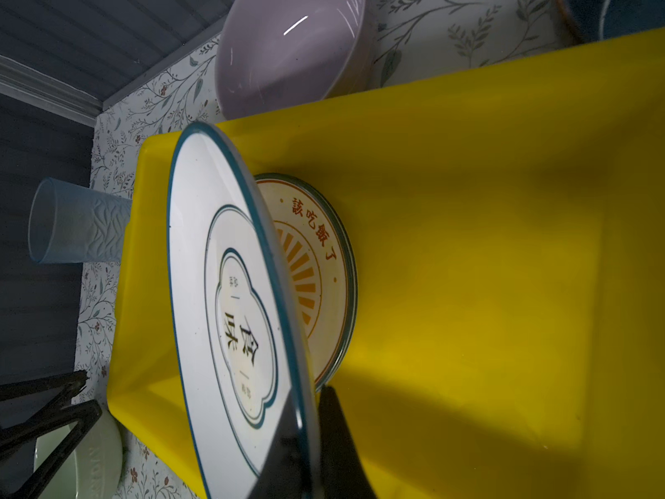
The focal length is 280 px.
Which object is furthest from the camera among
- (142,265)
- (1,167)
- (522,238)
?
(1,167)

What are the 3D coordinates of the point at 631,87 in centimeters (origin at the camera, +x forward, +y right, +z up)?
(10.5, 10.5, 5.4)

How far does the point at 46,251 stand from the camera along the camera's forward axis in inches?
9.79

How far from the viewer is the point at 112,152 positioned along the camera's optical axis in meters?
0.497

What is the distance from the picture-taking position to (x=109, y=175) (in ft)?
1.626

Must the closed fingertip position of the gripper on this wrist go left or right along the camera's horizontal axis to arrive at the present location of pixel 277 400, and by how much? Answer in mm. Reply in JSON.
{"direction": "left", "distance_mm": 19}

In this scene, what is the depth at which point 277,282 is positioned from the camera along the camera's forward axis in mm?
71

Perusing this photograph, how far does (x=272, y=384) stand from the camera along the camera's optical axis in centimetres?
13.4

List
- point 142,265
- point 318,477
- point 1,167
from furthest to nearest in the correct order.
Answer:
point 1,167 → point 142,265 → point 318,477

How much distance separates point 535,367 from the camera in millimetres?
180

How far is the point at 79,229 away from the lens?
0.862ft

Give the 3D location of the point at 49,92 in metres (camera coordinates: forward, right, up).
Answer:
(0.511, -0.562, 0.292)

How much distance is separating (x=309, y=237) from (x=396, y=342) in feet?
0.340

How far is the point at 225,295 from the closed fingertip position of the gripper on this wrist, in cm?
9.5

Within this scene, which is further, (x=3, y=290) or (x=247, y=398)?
(x=3, y=290)

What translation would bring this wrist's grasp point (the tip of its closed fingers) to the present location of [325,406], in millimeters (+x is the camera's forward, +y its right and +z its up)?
(-12, 5, 6)

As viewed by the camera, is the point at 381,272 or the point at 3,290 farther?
the point at 3,290

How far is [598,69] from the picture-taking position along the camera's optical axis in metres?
0.103

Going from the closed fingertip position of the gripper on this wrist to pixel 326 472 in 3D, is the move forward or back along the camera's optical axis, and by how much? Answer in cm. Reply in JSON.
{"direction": "back", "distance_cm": 3.3}

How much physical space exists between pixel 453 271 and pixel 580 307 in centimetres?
6.8

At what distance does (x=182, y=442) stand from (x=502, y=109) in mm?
289

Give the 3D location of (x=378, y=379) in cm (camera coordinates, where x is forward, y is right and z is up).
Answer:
(22.5, 3.5, -9.6)

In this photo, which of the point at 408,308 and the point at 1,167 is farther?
the point at 1,167

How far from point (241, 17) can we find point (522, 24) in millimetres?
233

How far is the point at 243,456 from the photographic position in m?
0.149

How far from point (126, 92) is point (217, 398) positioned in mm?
608

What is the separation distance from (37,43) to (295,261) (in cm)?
59.0
